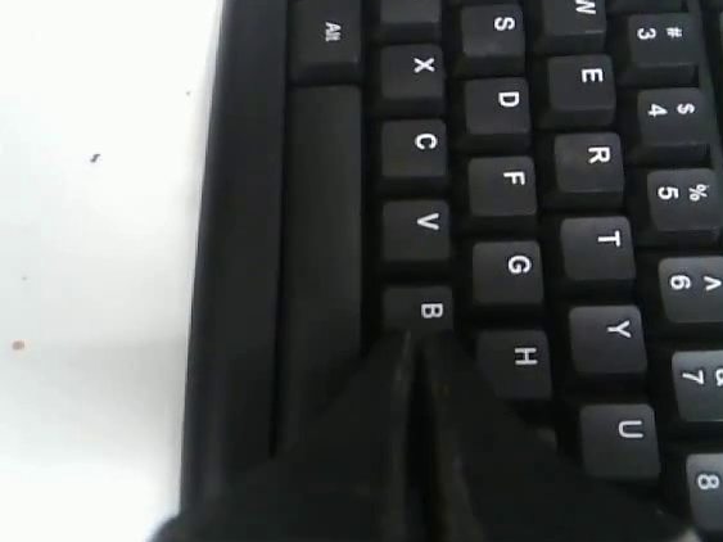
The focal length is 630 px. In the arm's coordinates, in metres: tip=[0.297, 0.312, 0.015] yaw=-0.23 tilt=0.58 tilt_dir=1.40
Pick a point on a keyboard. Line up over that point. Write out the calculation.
Keyboard: at (537, 153)
Going straight down, the gripper lands at: (418, 406)
Offset right in the picture: about 0.026 m
Offset up in the picture: about 0.054 m
Picture right, in the arm's axes = (cos(yaw), sin(yaw)) = (cos(-0.23), sin(-0.23)) = (0.974, -0.228)
Picture up, in the arm's axes = (-sin(yaw), cos(yaw)) = (0.228, 0.974)
Move = offset right * picture right + offset up * picture up = 0.026 * (0.974, -0.228) + 0.054 * (0.228, 0.974) = (0.038, 0.047) m
Target = tip + move = (0.297, 0.312) + (0.038, 0.047) = (0.335, 0.359) m
Distance to move = sqrt(0.038^2 + 0.047^2) = 0.060 m
Lined up to begin with (within 0.02 m)? 0.060 >= 0.02, so no
